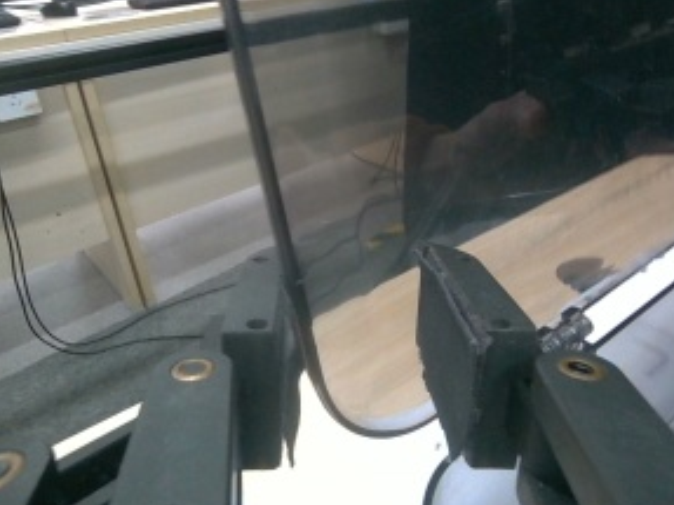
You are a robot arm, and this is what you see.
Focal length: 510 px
Work out how far the spot at pixel (71, 34) is from the camera's viewpoint. I need it in cm. A rough figure will do.
Close to 102 cm.
What is the direct line distance between the spot at pixel (97, 214) and the spot at pixel (125, 1), in cm? A rough figure will do.
It's about 58 cm.
The spot at pixel (618, 327) farther than the spot at pixel (470, 334) by, in cm? A rough figure will do.
By about 5 cm.
how far is the spot at pixel (22, 344) from the spot at pixel (71, 34) in real life
I need it in cm. A rough figure will do.
Somewhere around 81 cm.
Camera-to-spot at pixel (97, 214) range, in cm? A rough figure will do.
Roughly 122 cm.
How much more distant than the spot at pixel (538, 438) is the spot at pixel (22, 344), in cm? A rough figure will do.
It's 124 cm farther away.
